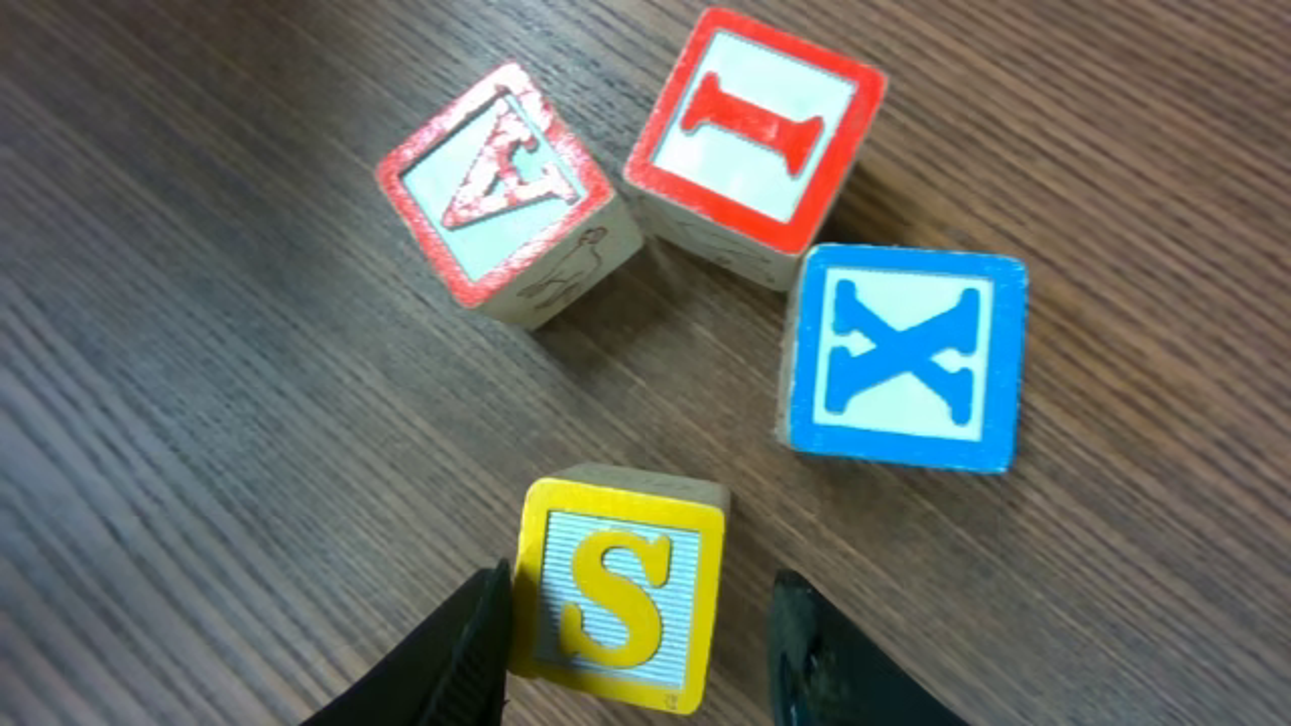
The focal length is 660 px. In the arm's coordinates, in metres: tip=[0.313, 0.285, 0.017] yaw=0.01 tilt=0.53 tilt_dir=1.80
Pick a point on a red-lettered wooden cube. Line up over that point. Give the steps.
Red-lettered wooden cube: at (499, 190)
Going straight down, the gripper lands at: (638, 600)
Gap right in the picture ≈ -0.021 m
Gap up in the picture ≈ 0.062 m
Picture right, in the arm's axes = (cos(yaw), sin(yaw)) = (cos(0.01), sin(0.01)) = (1.000, 0.010)
Picture up, in the arm's axes = (-sin(yaw), cos(yaw)) = (-0.010, 1.000)
Move = gap right × picture right + gap up × picture up = -0.021 × (1.000, 0.010) + 0.062 × (-0.010, 1.000) = (-0.022, 0.062) m
Goal = tip + move = (0.313, 0.285) + (-0.022, 0.062) = (0.291, 0.347) m
Length of the move = √((-0.022)² + 0.062²) = 0.066 m
Lined up before moving (within 0.02 m)? 0.066 ≥ 0.02, so no
